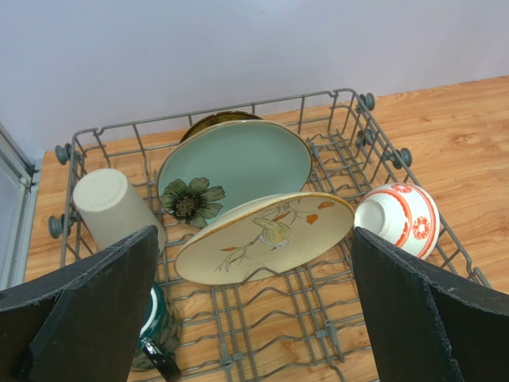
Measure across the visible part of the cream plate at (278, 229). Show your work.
Physical size ≈ 19.3 cm
Edge pixels: (175, 266), (352, 209)
Apparent size = √((352 - 175)² + (266 - 209)²) = 186 px
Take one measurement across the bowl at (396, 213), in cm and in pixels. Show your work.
Physical size ≈ 9.4 cm
Edge pixels: (365, 195), (438, 232)
Apparent size = √((438 - 365)² + (232 - 195)²) = 82 px
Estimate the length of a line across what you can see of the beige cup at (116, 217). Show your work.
Physical size ≈ 6.9 cm
Edge pixels: (91, 235), (142, 199)
Apparent size = √((142 - 91)² + (235 - 199)²) = 62 px
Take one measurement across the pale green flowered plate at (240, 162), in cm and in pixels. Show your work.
Physical size ≈ 18.8 cm
Edge pixels: (159, 194), (303, 140)
Apparent size = √((303 - 159)² + (194 - 140)²) = 154 px
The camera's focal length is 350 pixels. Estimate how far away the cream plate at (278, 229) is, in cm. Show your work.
Distance = focal length × physical size / apparent size = 350 × 19.3 / 186 = 36.3 cm
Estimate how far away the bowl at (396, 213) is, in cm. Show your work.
Distance = focal length × physical size / apparent size = 350 × 9.4 / 82 = 40.1 cm
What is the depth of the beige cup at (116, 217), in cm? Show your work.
Distance = focal length × physical size / apparent size = 350 × 6.9 / 62 = 39.0 cm
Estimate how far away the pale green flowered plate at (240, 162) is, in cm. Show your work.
Distance = focal length × physical size / apparent size = 350 × 18.8 / 154 = 42.7 cm
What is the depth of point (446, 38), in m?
0.634
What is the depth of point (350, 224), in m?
0.398
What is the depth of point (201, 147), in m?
0.387
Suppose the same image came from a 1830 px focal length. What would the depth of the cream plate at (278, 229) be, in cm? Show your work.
Distance = focal length × physical size / apparent size = 1830 × 19.3 / 186 = 189.9 cm
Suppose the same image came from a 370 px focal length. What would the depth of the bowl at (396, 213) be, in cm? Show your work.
Distance = focal length × physical size / apparent size = 370 × 9.4 / 82 = 42.4 cm
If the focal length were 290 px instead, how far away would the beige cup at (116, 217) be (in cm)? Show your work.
Distance = focal length × physical size / apparent size = 290 × 6.9 / 62 = 32.3 cm
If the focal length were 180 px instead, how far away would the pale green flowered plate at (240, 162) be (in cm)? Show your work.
Distance = focal length × physical size / apparent size = 180 × 18.8 / 154 = 22.0 cm
